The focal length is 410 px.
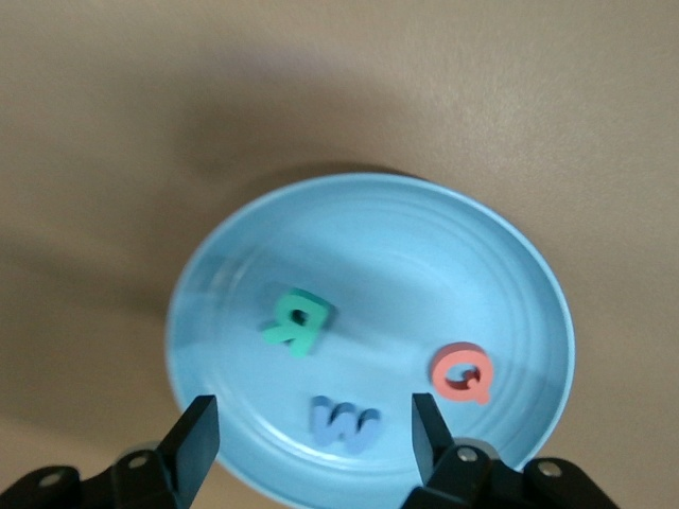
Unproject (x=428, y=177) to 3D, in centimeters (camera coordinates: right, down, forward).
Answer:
(4.0, -3.6, 19.0)

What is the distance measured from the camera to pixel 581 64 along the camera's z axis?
16.9cm

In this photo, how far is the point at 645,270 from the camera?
0.642ft

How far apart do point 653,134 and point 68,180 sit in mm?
273

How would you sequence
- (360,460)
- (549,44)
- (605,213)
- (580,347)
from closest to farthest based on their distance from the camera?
(549,44), (605,213), (580,347), (360,460)

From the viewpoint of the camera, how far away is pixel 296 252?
203mm

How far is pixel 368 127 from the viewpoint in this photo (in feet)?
0.605

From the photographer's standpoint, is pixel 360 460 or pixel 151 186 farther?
pixel 360 460

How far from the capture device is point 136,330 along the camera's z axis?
0.751 ft

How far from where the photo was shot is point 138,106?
18.9cm

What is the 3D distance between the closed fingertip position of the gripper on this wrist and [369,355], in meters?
0.062

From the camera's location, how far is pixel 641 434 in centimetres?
22.6

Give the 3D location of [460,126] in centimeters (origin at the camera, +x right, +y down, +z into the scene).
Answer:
(5.3, -5.7, 18.1)

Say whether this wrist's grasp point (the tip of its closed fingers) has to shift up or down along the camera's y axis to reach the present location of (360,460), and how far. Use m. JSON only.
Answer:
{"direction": "down", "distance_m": 0.061}

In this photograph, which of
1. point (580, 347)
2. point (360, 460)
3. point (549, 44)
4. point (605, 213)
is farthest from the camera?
point (360, 460)

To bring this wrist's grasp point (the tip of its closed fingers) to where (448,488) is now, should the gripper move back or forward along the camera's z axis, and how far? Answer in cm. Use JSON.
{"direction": "back", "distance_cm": 7.1}

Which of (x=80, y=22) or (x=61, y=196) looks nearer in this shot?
(x=80, y=22)

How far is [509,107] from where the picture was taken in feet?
0.581

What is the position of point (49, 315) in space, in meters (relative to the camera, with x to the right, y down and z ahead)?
(-0.165, 0.033, 0.230)

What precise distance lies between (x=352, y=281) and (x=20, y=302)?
0.616 feet

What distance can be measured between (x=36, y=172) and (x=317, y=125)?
144 mm

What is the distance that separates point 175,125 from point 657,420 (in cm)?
29.4

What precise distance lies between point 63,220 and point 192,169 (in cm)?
7.7

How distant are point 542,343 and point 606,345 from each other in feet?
0.134

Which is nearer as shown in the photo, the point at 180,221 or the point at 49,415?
the point at 180,221

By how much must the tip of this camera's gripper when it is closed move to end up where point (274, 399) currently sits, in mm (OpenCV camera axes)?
(-28, 22, 69)

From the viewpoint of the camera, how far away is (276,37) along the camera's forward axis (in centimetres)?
17.5
